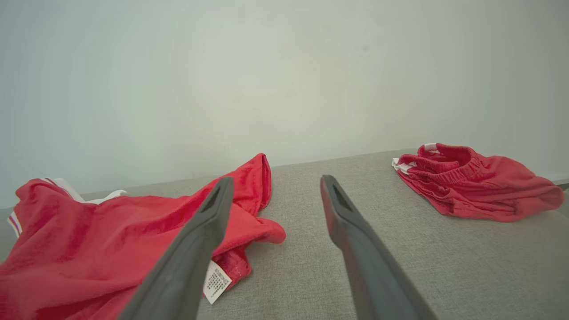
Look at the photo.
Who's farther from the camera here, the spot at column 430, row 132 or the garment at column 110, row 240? spot at column 430, row 132
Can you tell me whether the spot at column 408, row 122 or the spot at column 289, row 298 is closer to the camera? spot at column 289, row 298
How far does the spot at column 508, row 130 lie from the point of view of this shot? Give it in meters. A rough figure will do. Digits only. 0.63
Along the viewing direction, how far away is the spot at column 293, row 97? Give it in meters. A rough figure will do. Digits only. 0.57
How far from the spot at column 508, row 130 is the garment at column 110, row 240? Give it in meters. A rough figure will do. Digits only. 0.98
